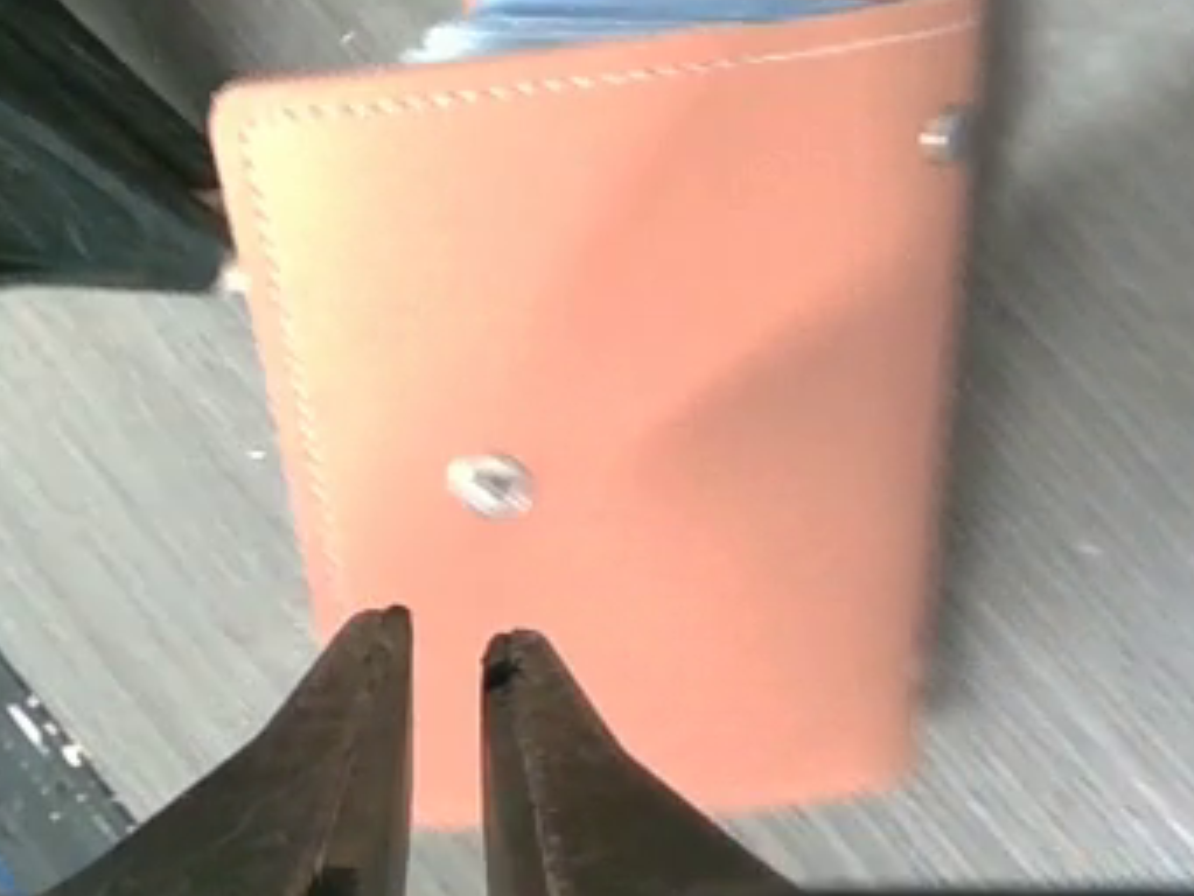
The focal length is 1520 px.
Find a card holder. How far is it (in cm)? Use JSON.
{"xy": [597, 246], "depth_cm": 16.8}
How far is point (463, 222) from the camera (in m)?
0.166
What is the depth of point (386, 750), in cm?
12.5
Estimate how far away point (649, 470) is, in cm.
18.1
